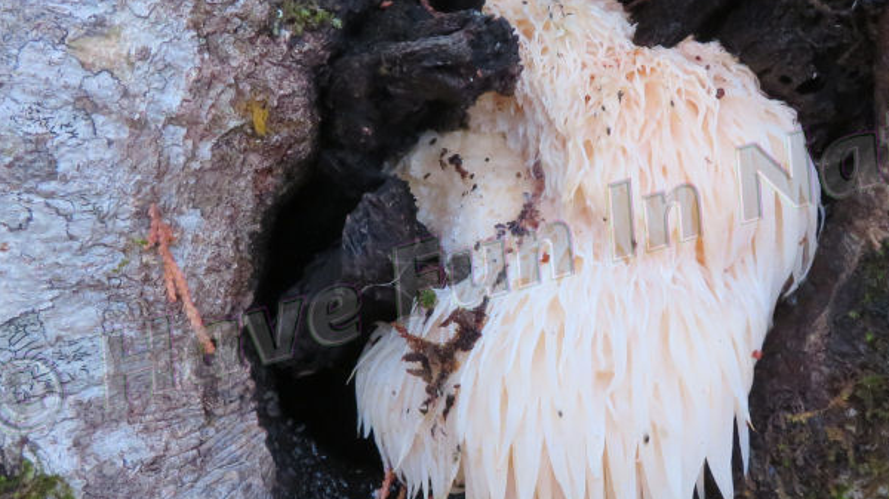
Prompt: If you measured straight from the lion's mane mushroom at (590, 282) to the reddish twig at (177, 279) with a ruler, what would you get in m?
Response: Roughly 0.101 m in a straight line.

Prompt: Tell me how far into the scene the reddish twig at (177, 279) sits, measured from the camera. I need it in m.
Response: The camera is 0.292 m from the reddish twig at (177, 279).

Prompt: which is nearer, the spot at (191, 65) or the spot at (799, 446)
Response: The spot at (191, 65) sits closer.

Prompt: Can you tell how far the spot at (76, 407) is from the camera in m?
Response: Looks like 0.290 m.

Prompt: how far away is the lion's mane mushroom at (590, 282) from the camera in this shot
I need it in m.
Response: Close to 0.317 m.

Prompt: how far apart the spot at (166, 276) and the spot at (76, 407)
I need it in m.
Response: I'd say 0.037 m.

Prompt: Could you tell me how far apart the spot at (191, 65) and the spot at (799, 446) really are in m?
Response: approx 0.178 m

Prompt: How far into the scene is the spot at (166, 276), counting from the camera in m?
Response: Approximately 0.291 m.

